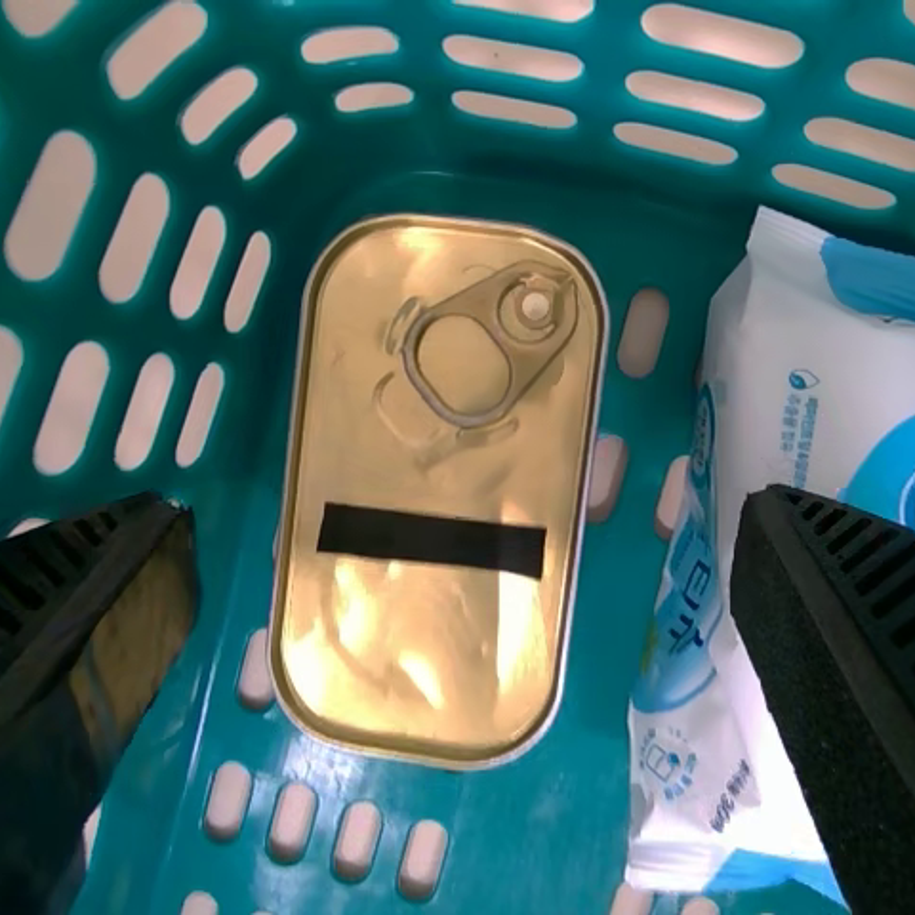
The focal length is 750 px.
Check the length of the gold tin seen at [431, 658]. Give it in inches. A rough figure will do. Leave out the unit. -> 4
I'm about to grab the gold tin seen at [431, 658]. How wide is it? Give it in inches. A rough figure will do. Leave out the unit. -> 2
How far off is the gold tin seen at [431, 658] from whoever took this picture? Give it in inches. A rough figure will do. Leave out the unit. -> 6
